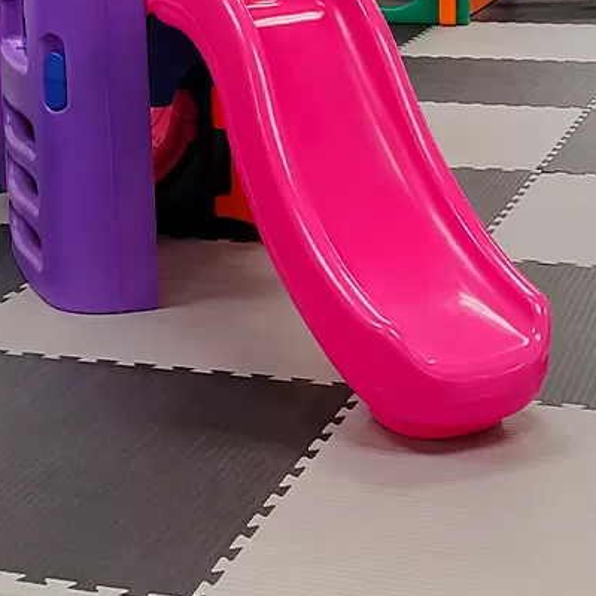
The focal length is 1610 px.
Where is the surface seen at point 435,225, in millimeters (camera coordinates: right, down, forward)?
(278, -147, 3265)

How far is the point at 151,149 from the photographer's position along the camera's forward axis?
12.0 feet

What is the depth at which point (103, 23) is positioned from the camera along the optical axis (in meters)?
3.56

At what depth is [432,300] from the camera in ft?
10.2

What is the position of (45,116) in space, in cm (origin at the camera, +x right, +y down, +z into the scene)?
(-57, -41, 363)

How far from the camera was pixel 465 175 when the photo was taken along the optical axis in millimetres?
4851

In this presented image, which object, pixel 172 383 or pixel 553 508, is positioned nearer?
pixel 553 508

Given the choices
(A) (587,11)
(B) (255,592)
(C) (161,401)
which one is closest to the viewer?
(B) (255,592)

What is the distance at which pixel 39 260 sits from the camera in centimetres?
379

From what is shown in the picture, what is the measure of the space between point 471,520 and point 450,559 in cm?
14

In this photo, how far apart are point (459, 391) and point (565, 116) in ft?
9.67

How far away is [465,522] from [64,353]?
3.66ft

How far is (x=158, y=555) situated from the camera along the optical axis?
258 cm

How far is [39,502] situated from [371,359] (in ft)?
2.07

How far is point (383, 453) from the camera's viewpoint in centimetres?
293

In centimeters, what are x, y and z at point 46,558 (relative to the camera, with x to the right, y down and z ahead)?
(-40, 41, 258)

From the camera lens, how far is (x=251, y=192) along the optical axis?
10.2 ft

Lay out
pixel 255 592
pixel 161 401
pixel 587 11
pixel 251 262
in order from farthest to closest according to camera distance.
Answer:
1. pixel 587 11
2. pixel 251 262
3. pixel 161 401
4. pixel 255 592

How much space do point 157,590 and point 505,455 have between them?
2.46 feet

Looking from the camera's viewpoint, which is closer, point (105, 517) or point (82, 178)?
point (105, 517)

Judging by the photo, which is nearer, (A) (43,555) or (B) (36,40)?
(A) (43,555)

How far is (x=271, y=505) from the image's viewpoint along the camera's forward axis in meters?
2.74

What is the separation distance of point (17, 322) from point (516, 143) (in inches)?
85.3
